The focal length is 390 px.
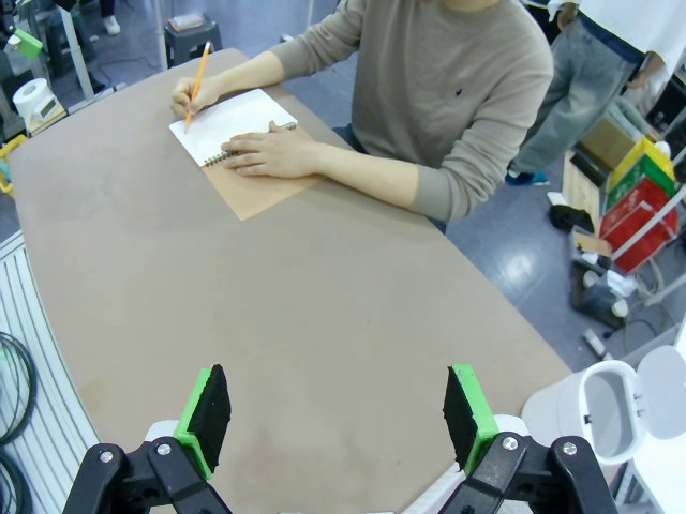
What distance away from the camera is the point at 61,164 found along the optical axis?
59.0cm

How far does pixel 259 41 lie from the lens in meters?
2.311

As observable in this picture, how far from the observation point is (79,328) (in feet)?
1.505

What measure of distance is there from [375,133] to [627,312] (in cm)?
167.6

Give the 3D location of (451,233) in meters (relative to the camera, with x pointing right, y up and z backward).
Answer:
(0.504, 0.160, -1.780)

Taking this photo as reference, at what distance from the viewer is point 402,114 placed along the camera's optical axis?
73.7 cm

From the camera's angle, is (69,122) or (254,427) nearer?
(254,427)

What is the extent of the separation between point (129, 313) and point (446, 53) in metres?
0.647

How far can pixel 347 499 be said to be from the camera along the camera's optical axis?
0.413 meters

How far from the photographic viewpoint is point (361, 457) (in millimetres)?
442

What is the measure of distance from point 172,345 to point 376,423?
0.285 metres

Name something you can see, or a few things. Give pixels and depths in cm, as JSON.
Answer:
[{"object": "page", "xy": [230, 123], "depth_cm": 68.5}]

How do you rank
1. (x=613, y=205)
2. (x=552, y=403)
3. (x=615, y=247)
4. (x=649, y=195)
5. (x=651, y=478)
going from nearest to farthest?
(x=552, y=403)
(x=651, y=478)
(x=649, y=195)
(x=615, y=247)
(x=613, y=205)

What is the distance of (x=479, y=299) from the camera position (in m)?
0.580

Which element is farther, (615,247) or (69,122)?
(615,247)

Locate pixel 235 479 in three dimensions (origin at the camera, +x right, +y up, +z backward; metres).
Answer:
(-0.130, -0.252, -0.406)

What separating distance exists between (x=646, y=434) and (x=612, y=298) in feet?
4.910

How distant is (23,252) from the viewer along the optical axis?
635 mm
